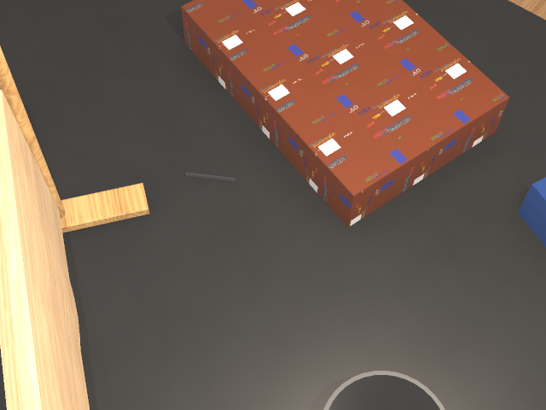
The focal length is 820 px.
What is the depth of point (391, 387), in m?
0.577
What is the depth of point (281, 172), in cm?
78.6
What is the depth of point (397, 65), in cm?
78.5
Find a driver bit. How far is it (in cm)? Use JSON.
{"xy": [210, 177], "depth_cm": 77.8}
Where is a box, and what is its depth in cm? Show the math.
Pixel: (347, 90)
Opposite edges: (265, 133), (409, 6)
Size in pixels = sqrt((409 - 265)**2 + (133 - 6)**2) = 192 px
Physical size ~ 19.6 cm
Distance from the camera = focal length * physical size / size in pixels = 820 * 19.6 / 192 = 83.7 cm
